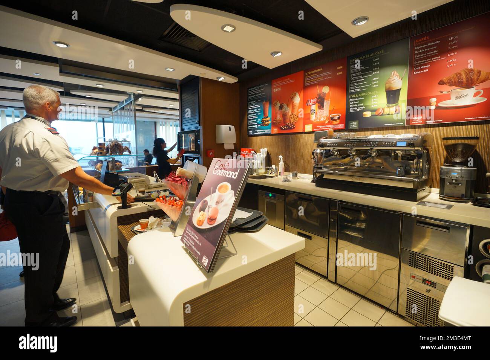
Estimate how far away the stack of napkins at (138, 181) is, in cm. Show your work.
Edges: (127, 180), (150, 181)
Actual size ~ 22.2 cm
Size in the image = sqrt((150 - 127)**2 + (181 - 180)**2) = 23 px
Focal length ~ 230 px
Depth = focal length * actual size / size in the image = 230 * 22.2 / 23 = 222.0 cm
